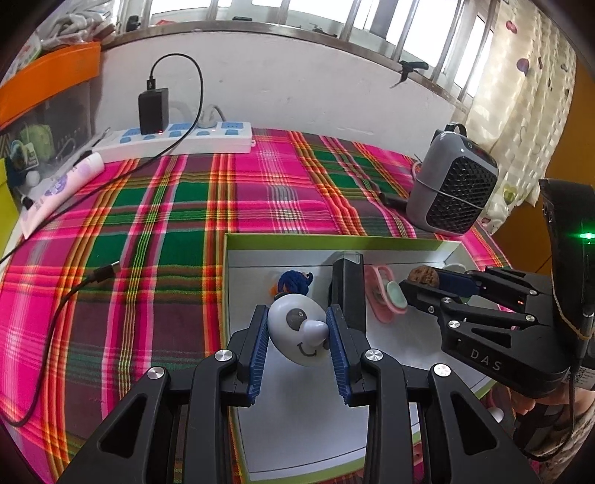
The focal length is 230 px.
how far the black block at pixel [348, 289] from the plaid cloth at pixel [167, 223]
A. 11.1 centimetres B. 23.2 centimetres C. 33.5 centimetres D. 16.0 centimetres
D
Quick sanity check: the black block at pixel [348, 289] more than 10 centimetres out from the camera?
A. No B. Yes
B
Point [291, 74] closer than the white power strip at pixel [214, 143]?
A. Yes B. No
B
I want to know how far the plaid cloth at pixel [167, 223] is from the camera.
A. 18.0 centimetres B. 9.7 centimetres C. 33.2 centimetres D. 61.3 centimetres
A
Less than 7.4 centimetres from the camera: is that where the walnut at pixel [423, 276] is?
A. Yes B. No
B
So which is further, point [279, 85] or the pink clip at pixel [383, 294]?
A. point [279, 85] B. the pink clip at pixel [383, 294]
A
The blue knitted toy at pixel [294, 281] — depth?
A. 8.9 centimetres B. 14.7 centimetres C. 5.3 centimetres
B
